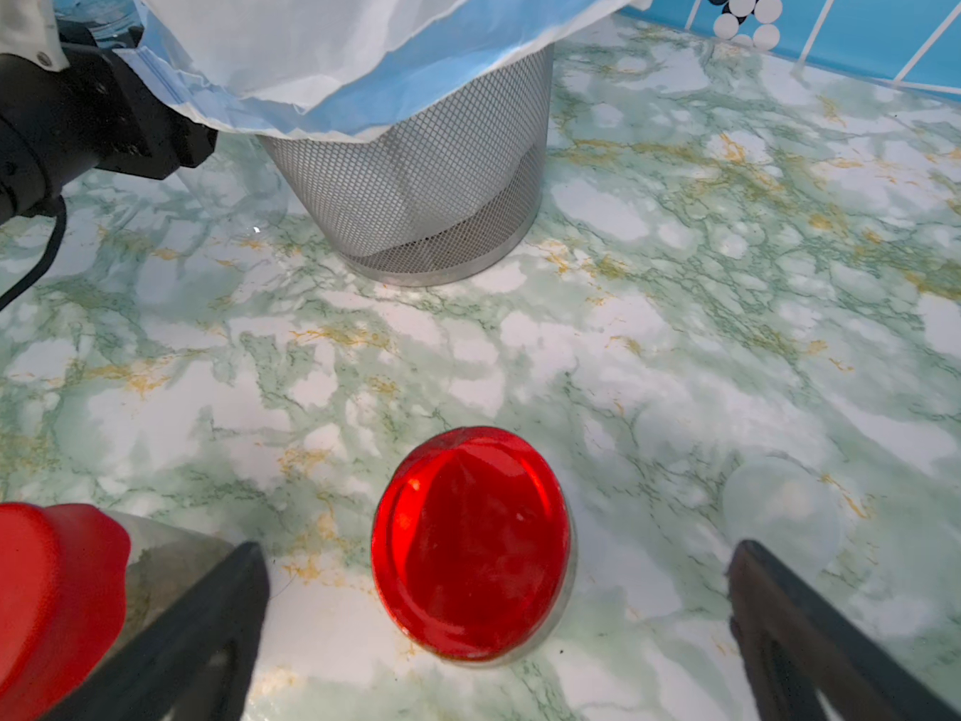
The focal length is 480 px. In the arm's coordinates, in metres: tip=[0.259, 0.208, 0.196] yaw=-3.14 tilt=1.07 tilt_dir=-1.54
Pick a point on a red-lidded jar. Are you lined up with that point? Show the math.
Red-lidded jar: at (475, 547)
Going straight down, the gripper lands at: (498, 595)
Offset right in the image ≈ -0.007 m
Offset up in the image ≈ 0.012 m
Image right, in the arm's axes = (cos(yaw), sin(yaw)) = (cos(-3.14), sin(-3.14)) = (-1.000, -0.002)
Image up, in the arm's axes = (-sin(yaw), cos(yaw)) = (0.002, -1.000)
Move = offset right · image right + offset up · image up = -0.007 · (-1.000, -0.002) + 0.012 · (0.002, -1.000) = (0.007, -0.012) m
Goal = tip + move = (0.259, 0.208) + (0.007, -0.012) = (0.266, 0.196) m
Distance to move = √(0.007² + (-0.012)²) = 0.014 m
Lined up (within 0.02 m)? 0.014 < 0.02, so yes
